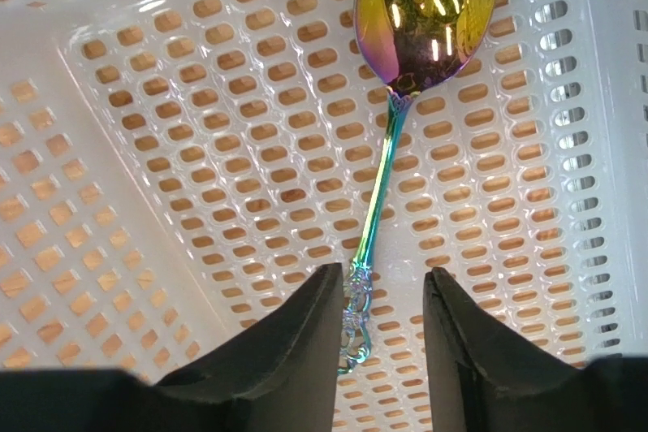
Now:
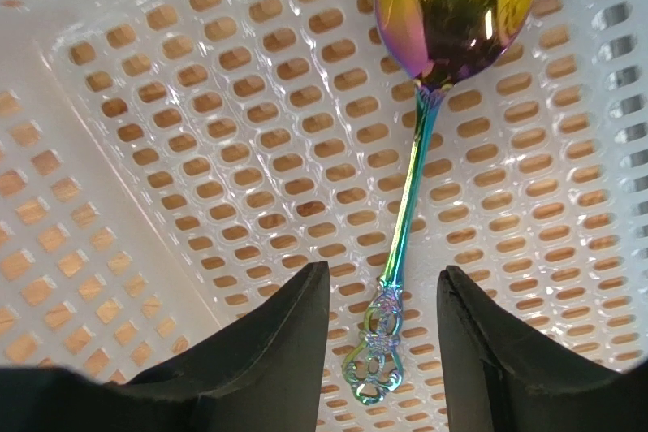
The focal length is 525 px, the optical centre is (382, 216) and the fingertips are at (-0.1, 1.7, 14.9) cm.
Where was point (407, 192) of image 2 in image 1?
[378, 185]
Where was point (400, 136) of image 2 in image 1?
[374, 134]
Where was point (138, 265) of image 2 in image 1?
[135, 241]
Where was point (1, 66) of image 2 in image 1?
[22, 58]
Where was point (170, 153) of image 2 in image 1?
[168, 141]
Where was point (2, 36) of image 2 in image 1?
[24, 32]
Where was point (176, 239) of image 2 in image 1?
[170, 219]
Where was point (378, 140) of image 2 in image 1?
[354, 137]
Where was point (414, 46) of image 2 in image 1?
[387, 59]
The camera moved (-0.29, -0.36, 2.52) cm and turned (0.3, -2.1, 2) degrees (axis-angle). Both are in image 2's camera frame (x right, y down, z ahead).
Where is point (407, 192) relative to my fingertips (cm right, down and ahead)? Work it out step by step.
Match in image 1: (378, 185)
Lens distortion: small
Without the rotation = (378, 185) rotated by (-0.3, 2.1, -2) degrees = (396, 188)
Parallax in x = 396 - 407 = -11 px
Pixels from centre = 396 - 382 = 14 px
Depth = (focal length * move right - pixels from centre * move ahead) / parallax = (525 * (-0.29) - 14 * 2.52) / (-11) = (-152.25 - 35.28) / (-11) = -187.53 / (-11) = 17.0 cm
Right of the camera = (x - centre x) * depth / focal length = (407 - 382) * 17.0 / 525 = 0.8 cm
Down from the camera = (y - centre y) * depth / focal length = (192 - 216) * 17.0 / 525 = -0.8 cm
Offset = (right, down, depth) - fingertips = (0.8, -0.8, 17.0) - (-0.1, 1.7, 14.9) = (0.9, -2.5, 2.1) cm
Would the fingertips close on that exact spot? no
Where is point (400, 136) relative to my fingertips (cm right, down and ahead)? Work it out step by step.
Match in image 1: (374, 134)
Lens distortion: small
Without the rotation = (374, 134) rotated by (-0.3, 2.1, -2) degrees = (390, 137)
Parallax in x = 390 - 400 = -10 px
Pixels from centre = 390 - 382 = 8 px
Depth = (focal length * move right - pixels from centre * move ahead) / parallax = (525 * (-0.29) - 8 * 2.52) / (-10) = (-152.25 - 20.16) / (-10) = -172.41 / (-10) = 17.2 cm
Right of the camera = (x - centre x) * depth / focal length = (400 - 382) * 17.2 / 525 = 0.6 cm
Down from the camera = (y - centre y) * depth / focal length = (136 - 216) * 17.2 / 525 = -2.6 cm
Offset = (right, down, depth) - fingertips = (0.6, -2.6, 17.2) - (-0.1, 1.7, 14.9) = (0.7, -4.3, 2.3) cm
Would the fingertips close on that exact spot? no
